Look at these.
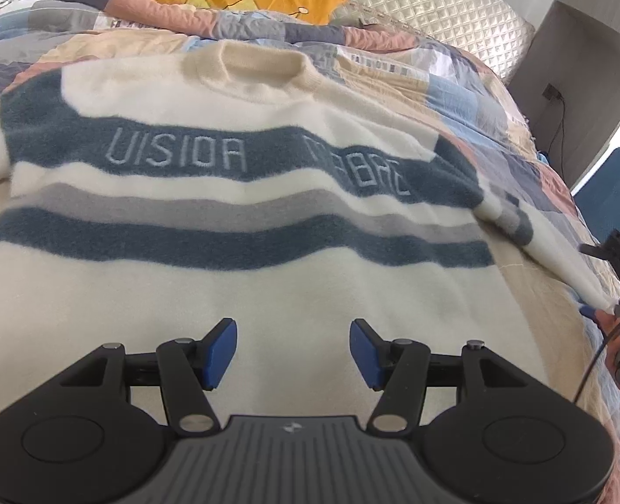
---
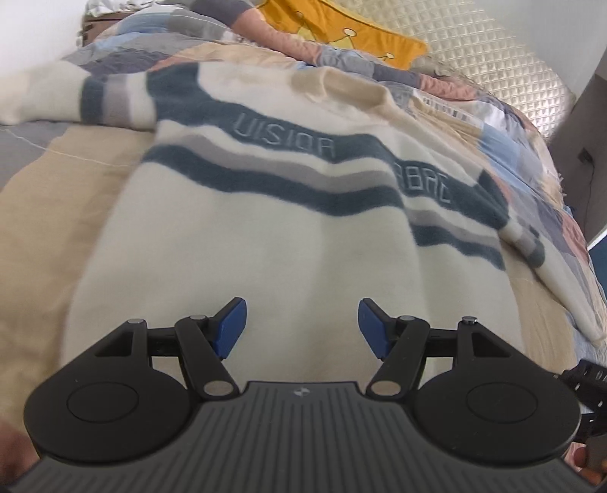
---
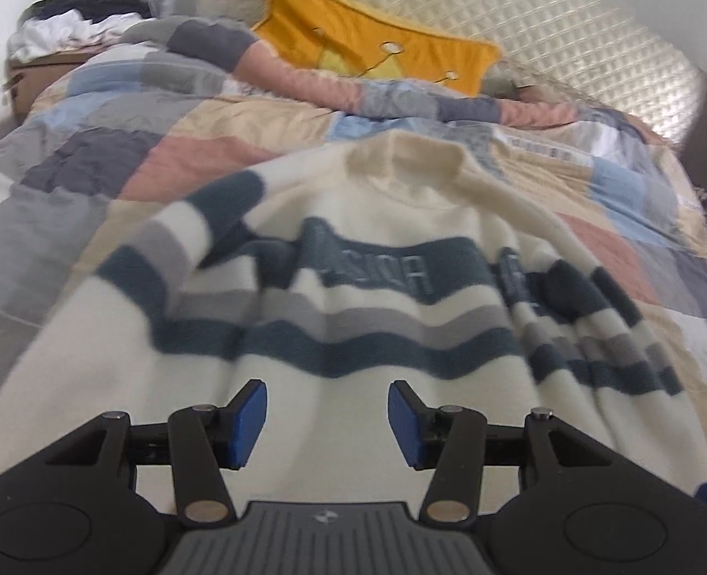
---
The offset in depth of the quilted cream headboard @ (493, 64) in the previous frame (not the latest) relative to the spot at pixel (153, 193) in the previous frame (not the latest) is 0.685 metres.
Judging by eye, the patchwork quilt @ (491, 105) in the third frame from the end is 0.787 metres from the camera.
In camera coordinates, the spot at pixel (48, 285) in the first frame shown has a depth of 0.145 metres.
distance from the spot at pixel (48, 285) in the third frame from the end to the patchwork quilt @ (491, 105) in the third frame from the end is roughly 1.033 metres
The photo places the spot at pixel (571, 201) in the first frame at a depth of 0.778 metres.
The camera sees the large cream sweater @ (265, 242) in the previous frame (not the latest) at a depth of 0.217 metres.
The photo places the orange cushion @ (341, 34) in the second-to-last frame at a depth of 0.800 metres.
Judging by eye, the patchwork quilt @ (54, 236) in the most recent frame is 0.352 metres from the camera.
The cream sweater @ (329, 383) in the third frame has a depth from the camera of 0.301 metres.
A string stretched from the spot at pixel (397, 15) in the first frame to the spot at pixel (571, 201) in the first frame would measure 0.884 metres.
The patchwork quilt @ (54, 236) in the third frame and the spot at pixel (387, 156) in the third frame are 0.419 metres apart.
